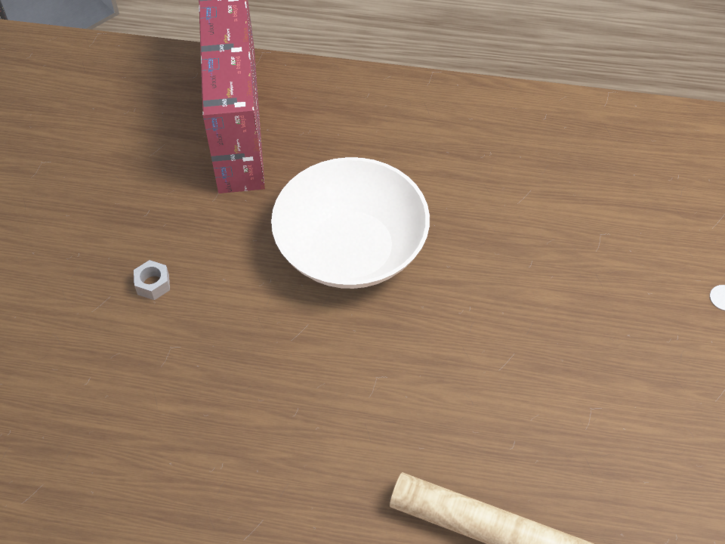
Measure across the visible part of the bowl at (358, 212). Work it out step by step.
Actual span ≈ 11.6 cm
Edges: (300, 271), (400, 171)
Span in pixels = sqrt((400 - 300)^2 + (271 - 171)^2) = 141 px
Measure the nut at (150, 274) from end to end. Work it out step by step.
Actual span ≈ 3.2 cm
Edges: (149, 260), (153, 299)
Span in pixels = sqrt((153 - 149)^2 + (299 - 260)^2) = 39 px
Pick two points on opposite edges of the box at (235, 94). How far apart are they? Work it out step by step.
Actual span ≈ 4.2 cm
Edges: (203, 97), (257, 93)
Span in pixels = sqrt((257 - 203)^2 + (97 - 93)^2) = 54 px
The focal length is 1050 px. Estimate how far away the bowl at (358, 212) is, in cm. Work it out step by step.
Distance from the camera = focal length * actual span / span in pixels = 1050 * 11.6 / 141 = 86.4 cm
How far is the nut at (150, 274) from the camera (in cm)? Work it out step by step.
Distance from the camera = focal length * actual span / span in pixels = 1050 * 3.2 / 39 = 86.2 cm
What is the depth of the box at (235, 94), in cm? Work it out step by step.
Distance from the camera = focal length * actual span / span in pixels = 1050 * 4.2 / 54 = 81.7 cm
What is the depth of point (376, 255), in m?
0.845
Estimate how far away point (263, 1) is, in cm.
196.5
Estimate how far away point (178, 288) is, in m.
0.834
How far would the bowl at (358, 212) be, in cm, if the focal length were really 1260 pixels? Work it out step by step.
Distance from the camera = focal length * actual span / span in pixels = 1260 * 11.6 / 141 = 103.7 cm
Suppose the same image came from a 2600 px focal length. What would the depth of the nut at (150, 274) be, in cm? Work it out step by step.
Distance from the camera = focal length * actual span / span in pixels = 2600 * 3.2 / 39 = 213.3 cm
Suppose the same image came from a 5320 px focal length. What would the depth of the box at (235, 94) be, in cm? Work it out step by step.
Distance from the camera = focal length * actual span / span in pixels = 5320 * 4.2 / 54 = 413.8 cm
